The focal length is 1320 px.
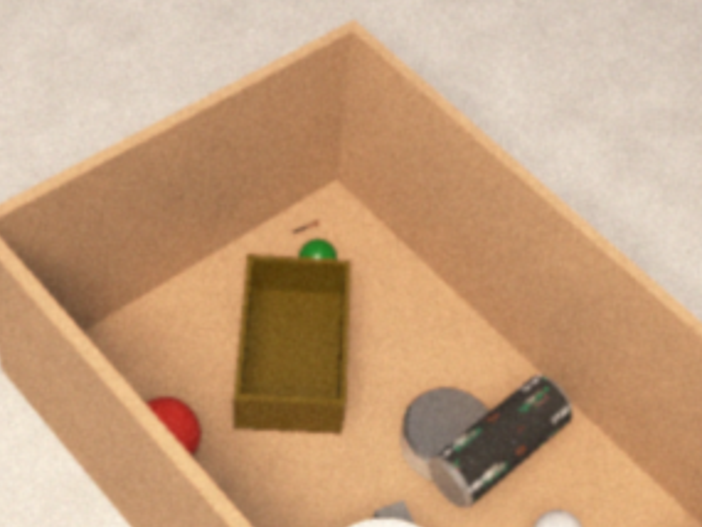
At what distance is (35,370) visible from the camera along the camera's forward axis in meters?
1.135

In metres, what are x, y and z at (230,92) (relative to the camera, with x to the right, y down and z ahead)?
(-0.105, -0.151, 1.166)

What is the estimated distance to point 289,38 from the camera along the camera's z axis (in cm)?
152.4

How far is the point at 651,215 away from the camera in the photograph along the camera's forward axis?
1408 mm

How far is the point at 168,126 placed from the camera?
113.6 centimetres

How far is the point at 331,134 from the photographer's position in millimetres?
1327

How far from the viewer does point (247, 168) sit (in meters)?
1.265

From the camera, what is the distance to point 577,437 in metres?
1.235

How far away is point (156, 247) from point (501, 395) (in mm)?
354

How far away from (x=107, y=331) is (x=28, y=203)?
221 mm

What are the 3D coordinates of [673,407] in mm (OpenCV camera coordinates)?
(280, 125, 1128)

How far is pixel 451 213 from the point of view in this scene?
1.252m

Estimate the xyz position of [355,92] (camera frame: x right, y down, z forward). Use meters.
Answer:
(0.005, -0.166, 1.277)

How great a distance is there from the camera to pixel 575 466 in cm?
121.6
